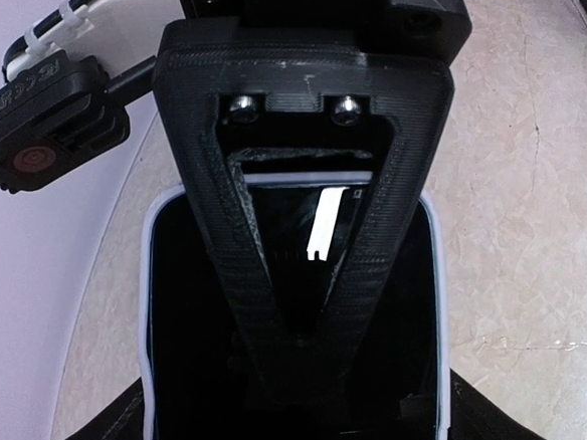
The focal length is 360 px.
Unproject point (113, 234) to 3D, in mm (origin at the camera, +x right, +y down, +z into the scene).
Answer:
(-292, 24, 525)

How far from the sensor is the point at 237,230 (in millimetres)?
71

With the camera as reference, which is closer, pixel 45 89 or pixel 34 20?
pixel 45 89

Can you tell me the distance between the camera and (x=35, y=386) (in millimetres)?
434

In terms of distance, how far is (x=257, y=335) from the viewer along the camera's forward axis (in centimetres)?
7.1

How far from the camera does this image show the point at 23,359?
42.4cm

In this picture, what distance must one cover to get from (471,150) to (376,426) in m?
0.272

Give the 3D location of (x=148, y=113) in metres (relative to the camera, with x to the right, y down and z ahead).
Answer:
(-0.299, -0.219, 0.667)

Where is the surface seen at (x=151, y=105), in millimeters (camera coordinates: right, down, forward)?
(-296, -236, 673)

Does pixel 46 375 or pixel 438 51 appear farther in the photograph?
pixel 46 375

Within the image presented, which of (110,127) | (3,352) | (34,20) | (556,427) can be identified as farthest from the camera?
(34,20)

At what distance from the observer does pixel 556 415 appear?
16.4 centimetres

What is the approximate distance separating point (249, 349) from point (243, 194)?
0.033m

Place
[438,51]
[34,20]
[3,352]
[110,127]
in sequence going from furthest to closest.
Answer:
1. [34,20]
2. [3,352]
3. [110,127]
4. [438,51]

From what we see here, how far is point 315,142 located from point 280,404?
0.059 metres

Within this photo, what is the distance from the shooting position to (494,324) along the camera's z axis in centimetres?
21.6

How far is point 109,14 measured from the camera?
0.080 m

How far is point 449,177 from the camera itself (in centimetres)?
28.2

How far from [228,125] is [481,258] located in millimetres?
235

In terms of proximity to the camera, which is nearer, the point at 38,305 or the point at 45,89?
the point at 45,89

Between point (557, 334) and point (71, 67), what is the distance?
29.2 centimetres

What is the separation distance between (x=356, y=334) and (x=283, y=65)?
0.186 feet

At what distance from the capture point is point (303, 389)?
0.073 m
